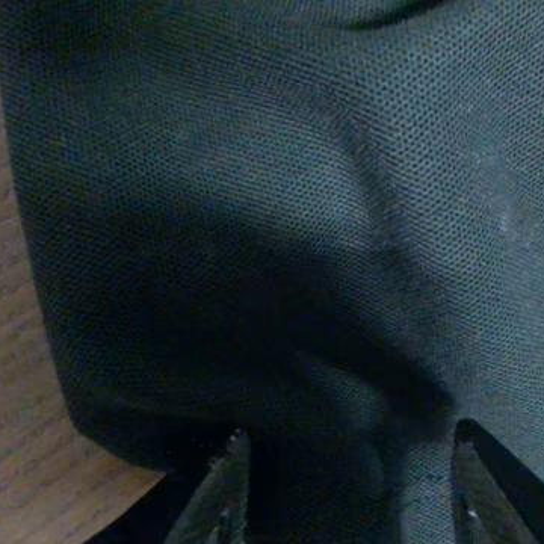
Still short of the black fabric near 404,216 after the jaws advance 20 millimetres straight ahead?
No.
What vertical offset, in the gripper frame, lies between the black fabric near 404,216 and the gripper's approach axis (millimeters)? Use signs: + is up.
44
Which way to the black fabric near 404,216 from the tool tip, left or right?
right
